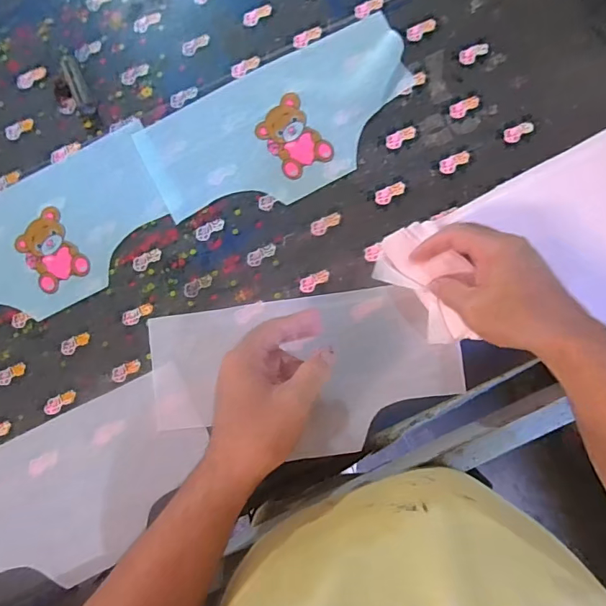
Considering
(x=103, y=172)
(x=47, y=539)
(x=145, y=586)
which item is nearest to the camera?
(x=145, y=586)

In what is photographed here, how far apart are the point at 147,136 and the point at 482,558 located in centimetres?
50.6

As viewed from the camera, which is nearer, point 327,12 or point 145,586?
point 145,586

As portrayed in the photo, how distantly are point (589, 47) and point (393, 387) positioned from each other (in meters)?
0.43

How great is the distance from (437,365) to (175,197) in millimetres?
335

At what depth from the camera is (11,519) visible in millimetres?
429

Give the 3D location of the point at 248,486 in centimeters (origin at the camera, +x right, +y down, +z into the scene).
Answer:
(-4.1, 13.8, 32.7)

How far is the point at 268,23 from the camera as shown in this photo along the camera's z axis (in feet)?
1.78

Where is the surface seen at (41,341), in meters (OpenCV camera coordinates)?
(-0.285, 0.042, 0.463)

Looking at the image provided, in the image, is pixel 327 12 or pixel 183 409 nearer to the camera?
pixel 183 409

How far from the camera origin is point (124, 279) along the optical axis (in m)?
0.48

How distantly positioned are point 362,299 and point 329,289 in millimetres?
36

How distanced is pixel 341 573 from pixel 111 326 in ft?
1.08

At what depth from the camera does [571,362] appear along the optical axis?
371 millimetres

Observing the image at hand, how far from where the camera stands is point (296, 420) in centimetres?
34.1

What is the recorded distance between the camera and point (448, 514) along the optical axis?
0.34 meters

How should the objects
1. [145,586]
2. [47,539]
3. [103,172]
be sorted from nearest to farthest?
[145,586] < [47,539] < [103,172]

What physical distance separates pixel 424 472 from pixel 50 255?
17.58 inches

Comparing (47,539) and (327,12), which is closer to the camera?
(47,539)

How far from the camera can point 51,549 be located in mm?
428

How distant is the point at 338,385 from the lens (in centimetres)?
47.9

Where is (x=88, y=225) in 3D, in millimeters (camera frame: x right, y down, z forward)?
(-238, -84, 486)

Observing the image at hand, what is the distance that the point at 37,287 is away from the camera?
47.1cm
